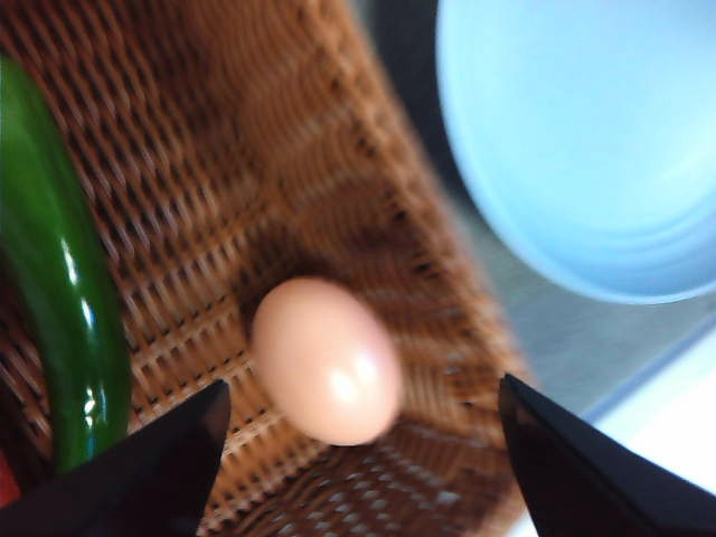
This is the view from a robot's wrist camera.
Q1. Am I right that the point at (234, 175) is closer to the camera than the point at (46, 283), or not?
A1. no

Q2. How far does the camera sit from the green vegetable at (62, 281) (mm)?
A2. 141 mm

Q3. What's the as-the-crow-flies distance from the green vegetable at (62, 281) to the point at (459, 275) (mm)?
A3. 114 mm

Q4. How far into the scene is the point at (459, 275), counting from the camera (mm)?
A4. 159 mm

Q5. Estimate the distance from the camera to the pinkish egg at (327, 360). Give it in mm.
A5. 159 mm

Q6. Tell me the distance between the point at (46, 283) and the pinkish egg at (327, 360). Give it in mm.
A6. 81 mm

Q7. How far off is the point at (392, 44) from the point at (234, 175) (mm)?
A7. 91 mm

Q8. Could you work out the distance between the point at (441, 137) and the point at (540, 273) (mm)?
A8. 81 mm

